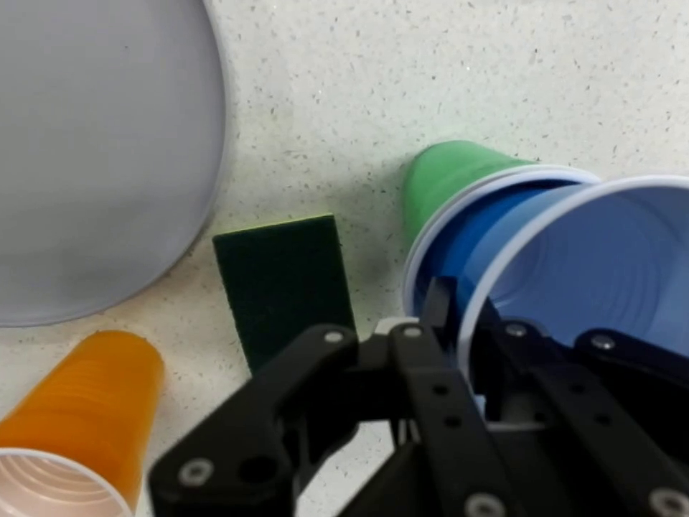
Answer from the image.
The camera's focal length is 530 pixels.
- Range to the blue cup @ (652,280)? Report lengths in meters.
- 0.191 m
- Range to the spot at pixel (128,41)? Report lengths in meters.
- 0.264 m
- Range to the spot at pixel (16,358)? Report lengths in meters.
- 0.346 m
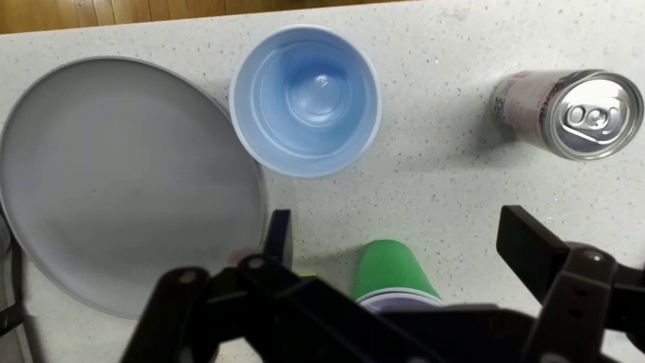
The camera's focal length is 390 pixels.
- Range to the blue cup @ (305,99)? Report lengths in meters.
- 0.350 m
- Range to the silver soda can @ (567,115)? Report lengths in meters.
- 0.239 m
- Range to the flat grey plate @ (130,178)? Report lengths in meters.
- 0.381 m
